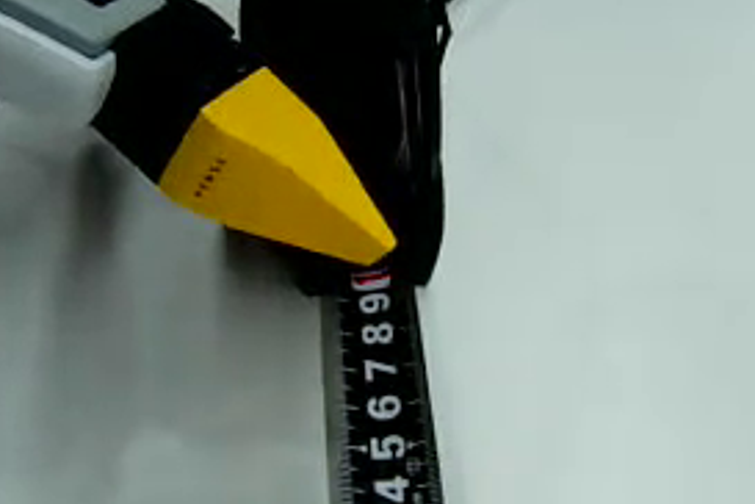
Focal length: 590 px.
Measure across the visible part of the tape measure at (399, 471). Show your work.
Real size ~ 2.3 cm
Endpoints: (333, 479), (437, 467)
Size in the image = sqrt((437 - 333)**2 + (479 - 467)**2) = 105 px
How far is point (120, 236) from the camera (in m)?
0.18
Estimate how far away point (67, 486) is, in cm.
14.6
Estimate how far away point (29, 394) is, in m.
0.16
